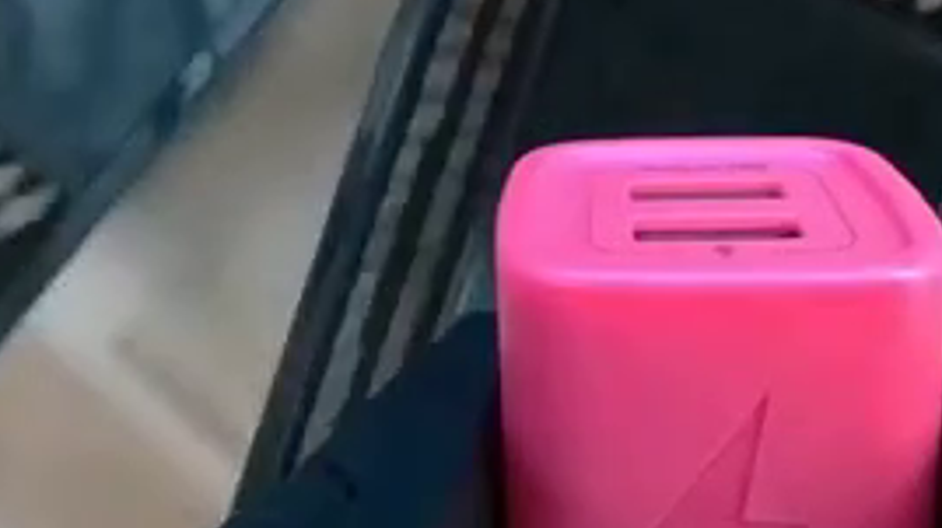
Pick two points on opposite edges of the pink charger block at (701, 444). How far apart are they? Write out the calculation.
True span ≈ 3.0 cm
Edges: (506, 444), (936, 444)
Span in the image = 936 - 506 = 430 px
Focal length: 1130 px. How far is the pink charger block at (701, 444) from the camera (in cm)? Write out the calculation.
Distance from the camera = focal length * true span / span in the image = 1130 * 3.0 / 430 = 7.9 cm
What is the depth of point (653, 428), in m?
0.076
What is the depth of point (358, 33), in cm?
21.2
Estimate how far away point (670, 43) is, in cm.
20.7
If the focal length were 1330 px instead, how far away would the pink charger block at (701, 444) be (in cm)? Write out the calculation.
Distance from the camera = focal length * true span / span in the image = 1330 * 3.0 / 430 = 9.3 cm
